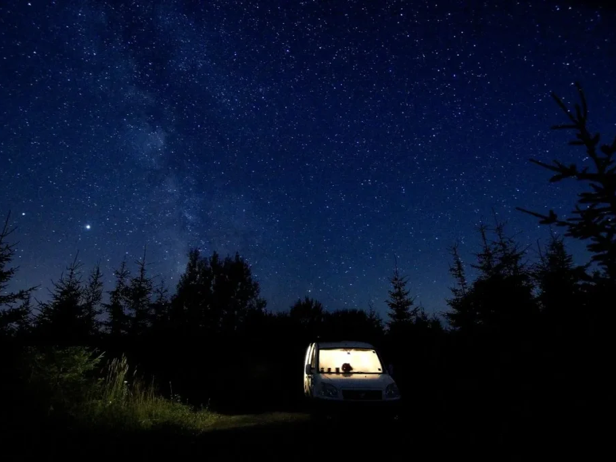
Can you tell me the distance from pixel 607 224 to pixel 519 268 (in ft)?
69.3

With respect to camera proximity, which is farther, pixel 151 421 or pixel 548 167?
pixel 151 421

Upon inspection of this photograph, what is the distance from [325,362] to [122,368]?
5.55m

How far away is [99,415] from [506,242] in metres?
27.3

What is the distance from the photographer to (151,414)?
7744mm

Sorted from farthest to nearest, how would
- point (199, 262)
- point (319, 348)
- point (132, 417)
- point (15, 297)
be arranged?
point (199, 262) > point (15, 297) > point (319, 348) > point (132, 417)

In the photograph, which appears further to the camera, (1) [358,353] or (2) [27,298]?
(2) [27,298]

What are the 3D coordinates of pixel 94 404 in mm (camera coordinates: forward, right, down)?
(6483, -4321, 3493)

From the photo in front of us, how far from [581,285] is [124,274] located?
43.8m

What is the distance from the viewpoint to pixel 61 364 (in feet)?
21.1

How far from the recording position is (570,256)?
2292 cm

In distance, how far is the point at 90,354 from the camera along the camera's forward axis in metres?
6.80

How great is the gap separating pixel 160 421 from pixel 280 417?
3.85 meters

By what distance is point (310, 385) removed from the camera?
8.69m

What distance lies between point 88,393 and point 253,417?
525cm

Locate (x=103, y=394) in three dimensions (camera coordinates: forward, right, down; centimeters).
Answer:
(710, -452, 360)

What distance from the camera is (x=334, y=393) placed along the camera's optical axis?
25.6 ft

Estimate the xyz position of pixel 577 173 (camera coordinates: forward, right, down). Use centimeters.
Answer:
(549, 432, -93)

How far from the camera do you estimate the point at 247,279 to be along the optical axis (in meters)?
47.2

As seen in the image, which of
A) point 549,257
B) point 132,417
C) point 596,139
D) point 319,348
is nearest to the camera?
point 596,139

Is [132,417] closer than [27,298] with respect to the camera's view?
Yes

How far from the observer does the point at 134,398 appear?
26.1 feet

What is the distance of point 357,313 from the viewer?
33500 mm
